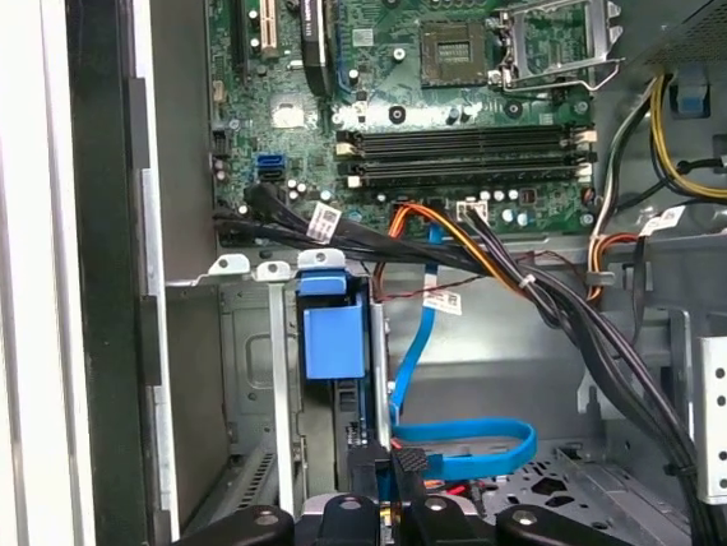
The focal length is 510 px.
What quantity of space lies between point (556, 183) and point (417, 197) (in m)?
0.092

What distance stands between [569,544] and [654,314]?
0.283 meters

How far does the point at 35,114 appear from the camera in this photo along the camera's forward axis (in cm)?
34.6

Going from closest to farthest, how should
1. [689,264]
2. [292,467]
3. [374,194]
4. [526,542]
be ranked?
1. [526,542]
2. [292,467]
3. [689,264]
4. [374,194]

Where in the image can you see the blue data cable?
(466, 429)

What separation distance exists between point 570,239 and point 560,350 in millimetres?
76

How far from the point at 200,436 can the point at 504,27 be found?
1.019 feet

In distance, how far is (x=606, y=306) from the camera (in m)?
0.301

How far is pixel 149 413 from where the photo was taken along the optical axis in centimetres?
17.6

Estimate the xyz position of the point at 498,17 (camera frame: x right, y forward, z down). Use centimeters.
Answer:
(8.7, 32.8, -16.6)

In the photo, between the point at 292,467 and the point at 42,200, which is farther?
the point at 42,200

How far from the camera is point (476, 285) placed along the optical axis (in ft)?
1.144

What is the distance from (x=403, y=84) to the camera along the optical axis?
1.081 feet

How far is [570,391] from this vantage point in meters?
0.349

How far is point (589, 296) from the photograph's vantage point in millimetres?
311

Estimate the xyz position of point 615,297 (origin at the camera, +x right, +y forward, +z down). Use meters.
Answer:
(0.146, 0.294, 0.014)

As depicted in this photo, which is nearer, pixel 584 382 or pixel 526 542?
pixel 526 542

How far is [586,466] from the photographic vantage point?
1.071 feet
